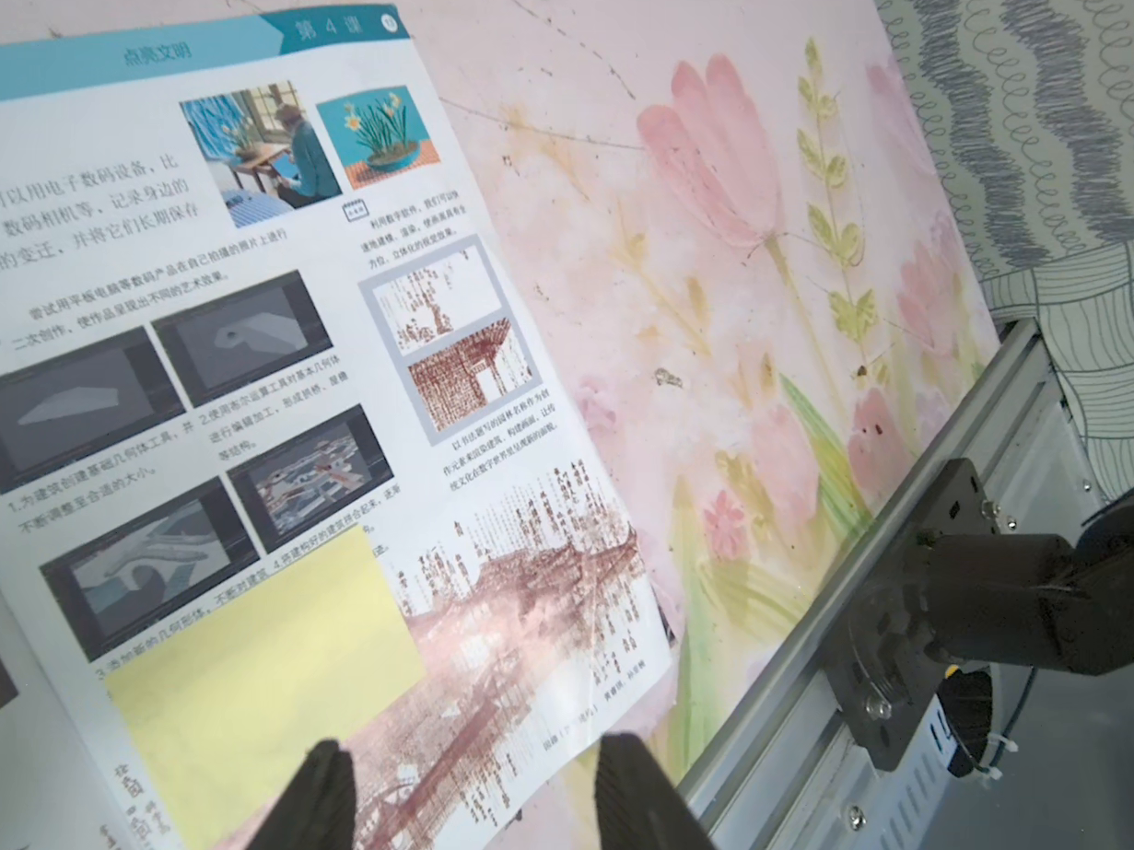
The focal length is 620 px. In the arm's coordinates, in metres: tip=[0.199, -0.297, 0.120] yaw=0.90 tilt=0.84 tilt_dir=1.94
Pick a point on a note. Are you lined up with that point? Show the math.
Note: pixel (265, 676)
Going straight down, the gripper lands at: (311, 684)
Error right in the picture ~ -0.013 m
Error up in the picture ~ 0.002 m
Picture right, in the arm's axes = (cos(yaw), sin(yaw)) = (cos(0.90), sin(0.90)) = (0.622, 0.783)
Picture up, in the arm's axes = (-sin(yaw), cos(yaw)) = (-0.783, 0.622)
Move = error right * picture right + error up * picture up = -0.013 * (0.622, 0.783) + 0.002 * (-0.783, 0.622) = (-0.010, -0.009) m
Goal = tip + move = (0.199, -0.297) + (-0.010, -0.009) = (0.189, -0.306) m
Distance to move = sqrt((-0.010)**2 + (-0.009)**2) = 0.013 m
Lined up (within 0.02 m)? 0.013 < 0.02, so yes
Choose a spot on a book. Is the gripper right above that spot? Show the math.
Book: pixel (141, 285)
Going straight down, the gripper lands at: (311, 684)
Error right in the picture ~ -0.055 m
Error up in the picture ~ 0.102 m
Picture right, in the arm's axes = (cos(yaw), sin(yaw)) = (cos(0.90), sin(0.90)) = (0.622, 0.783)
Picture up, in the arm's axes = (-sin(yaw), cos(yaw)) = (-0.783, 0.622)
Move = error right * picture right + error up * picture up = -0.055 * (0.622, 0.783) + 0.102 * (-0.783, 0.622) = (-0.114, 0.020) m
Goal = tip + move = (0.199, -0.297) + (-0.114, 0.020) = (0.085, -0.277) m
Distance to move = sqrt((-0.114)**2 + 0.020**2) = 0.116 m
Lined up (within 0.02 m)? 0.116 >= 0.02, so no
